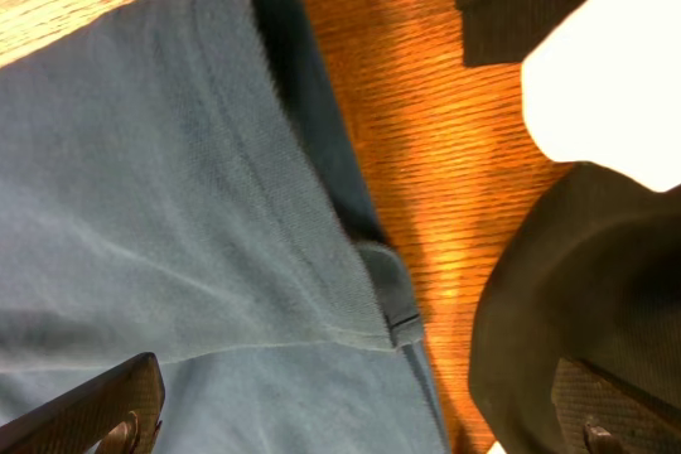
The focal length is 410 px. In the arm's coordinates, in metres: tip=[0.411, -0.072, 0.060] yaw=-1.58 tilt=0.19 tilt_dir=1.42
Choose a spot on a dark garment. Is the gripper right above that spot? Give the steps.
Dark garment: at (629, 288)
Going straight down, the gripper lands at: (397, 259)
Gap right in the picture ≈ 0.067 m
Gap up in the picture ≈ 0.011 m, after correcting for the viewing angle (in raw pixels, the point is below the landing spot)
Picture right, in the arm's axes = (cos(yaw), sin(yaw)) = (cos(-1.58), sin(-1.58)) = (-0.009, -1.000)
Picture up, in the arm's axes = (-sin(yaw), cos(yaw)) = (1.000, -0.009)
Move = gap right × picture right + gap up × picture up = 0.067 × (-0.009, -1.000) + 0.011 × (1.000, -0.009) = (0.010, -0.067) m
New position = tip + move = (0.411, -0.072) + (0.010, -0.067) = (0.421, -0.139) m
Distance to move = √(0.010² + (-0.067)²) = 0.068 m
Lined up (within 0.02 m)? 0.068 ≥ 0.02, so no
